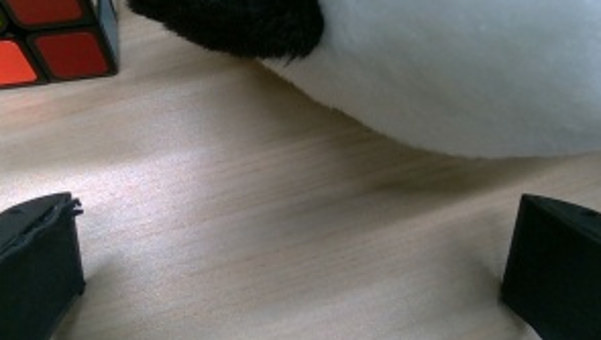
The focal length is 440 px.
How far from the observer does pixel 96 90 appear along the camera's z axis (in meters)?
0.118

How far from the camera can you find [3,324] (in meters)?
0.057

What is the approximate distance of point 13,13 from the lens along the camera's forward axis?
0.310ft

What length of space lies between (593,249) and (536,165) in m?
0.052

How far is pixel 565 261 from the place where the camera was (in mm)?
77

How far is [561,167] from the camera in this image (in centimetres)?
12.0

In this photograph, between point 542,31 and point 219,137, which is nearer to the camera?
point 542,31

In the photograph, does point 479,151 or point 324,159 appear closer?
point 479,151

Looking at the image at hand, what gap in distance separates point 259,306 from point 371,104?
0.049m

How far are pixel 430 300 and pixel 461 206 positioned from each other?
25mm

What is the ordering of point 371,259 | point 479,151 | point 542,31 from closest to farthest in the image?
point 542,31
point 479,151
point 371,259

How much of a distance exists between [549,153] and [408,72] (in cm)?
3.0

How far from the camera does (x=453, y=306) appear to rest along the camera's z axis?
10.0cm

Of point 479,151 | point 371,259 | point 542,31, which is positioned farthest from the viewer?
point 371,259

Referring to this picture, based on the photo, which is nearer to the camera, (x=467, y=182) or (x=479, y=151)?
(x=479, y=151)

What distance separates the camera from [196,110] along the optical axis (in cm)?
11.8

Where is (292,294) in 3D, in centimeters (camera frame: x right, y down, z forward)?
(-0.2, 2.8, 9.7)

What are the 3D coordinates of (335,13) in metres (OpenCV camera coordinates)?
(0.005, -0.022, 0.063)

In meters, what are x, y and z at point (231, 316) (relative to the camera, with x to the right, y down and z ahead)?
(-0.015, 0.032, 0.093)

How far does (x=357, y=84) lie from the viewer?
7.3 cm

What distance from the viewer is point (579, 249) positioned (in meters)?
0.074

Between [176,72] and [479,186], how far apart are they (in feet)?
0.283
